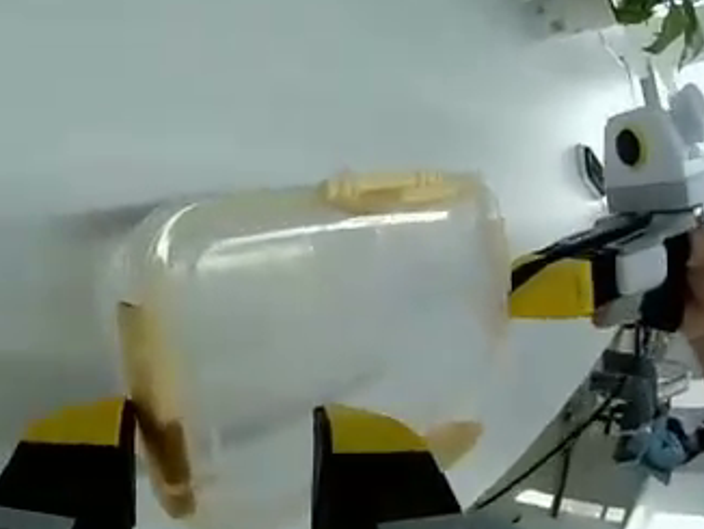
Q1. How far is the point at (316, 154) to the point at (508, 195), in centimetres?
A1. Approx. 22.3 centimetres

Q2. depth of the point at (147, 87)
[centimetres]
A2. Approx. 16.6 centimetres

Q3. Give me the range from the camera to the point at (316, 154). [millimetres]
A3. Approx. 231 millimetres

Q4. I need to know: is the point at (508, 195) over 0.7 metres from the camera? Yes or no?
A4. No

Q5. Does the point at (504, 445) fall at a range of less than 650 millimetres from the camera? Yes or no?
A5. Yes

